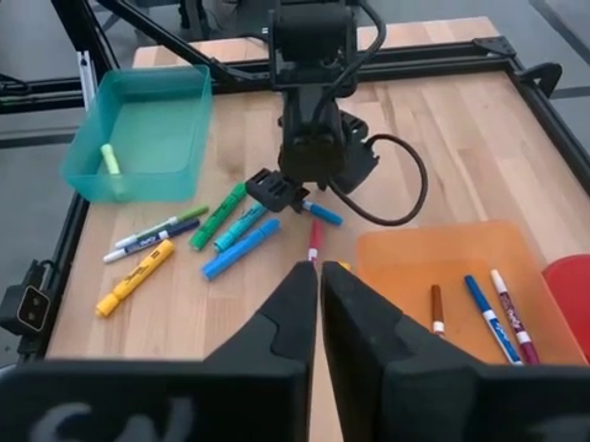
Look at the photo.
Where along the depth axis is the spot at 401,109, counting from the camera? 0.682 meters from the camera.
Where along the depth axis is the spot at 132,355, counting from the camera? 0.453 meters from the camera.
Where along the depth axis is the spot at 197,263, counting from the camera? 0.522 meters from the camera.
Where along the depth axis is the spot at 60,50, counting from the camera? 2.472 meters from the camera.
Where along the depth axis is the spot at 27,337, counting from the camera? 0.460 meters from the camera.
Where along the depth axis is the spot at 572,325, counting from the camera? 0.430 meters from the camera.
